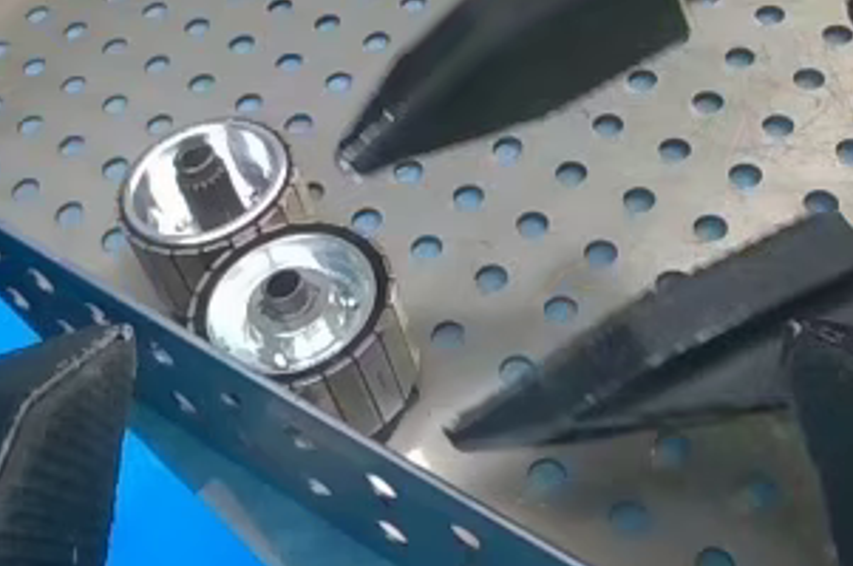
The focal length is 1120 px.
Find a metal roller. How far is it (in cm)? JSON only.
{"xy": [298, 301], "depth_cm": 17.8}
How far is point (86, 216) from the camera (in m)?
0.237
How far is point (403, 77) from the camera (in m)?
0.149
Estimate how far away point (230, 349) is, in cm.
17.6
